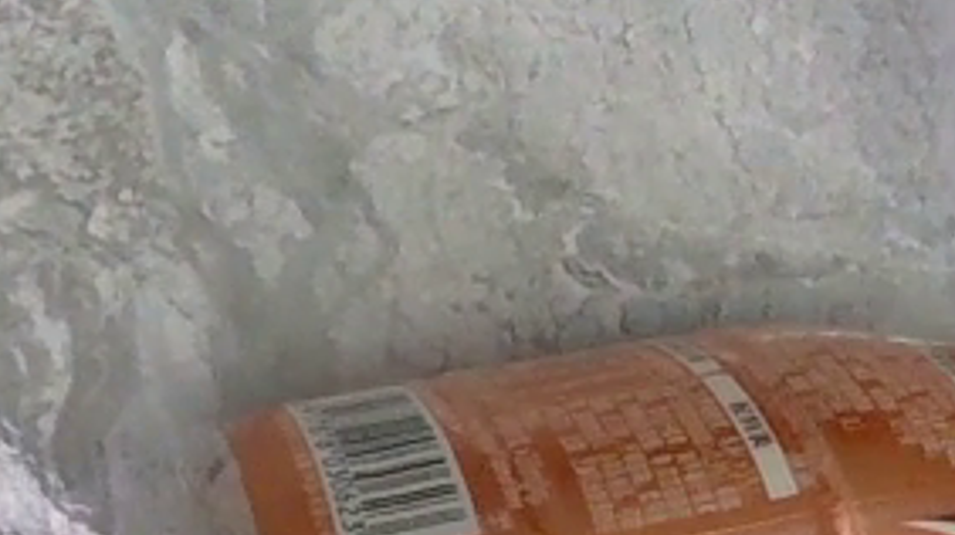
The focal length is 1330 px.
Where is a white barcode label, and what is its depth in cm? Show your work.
Location: (397, 496)
Edges: (327, 490), (450, 450)
Size in pixels = sqrt((450 - 327)**2 + (490 - 450)**2) = 129 px
Actual size ~ 1.3 cm
Distance from the camera = focal length * actual size / size in pixels = 1330 * 1.3 / 129 = 13.4 cm
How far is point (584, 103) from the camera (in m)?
0.175
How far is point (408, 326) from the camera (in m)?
0.180
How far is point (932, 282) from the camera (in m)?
0.191
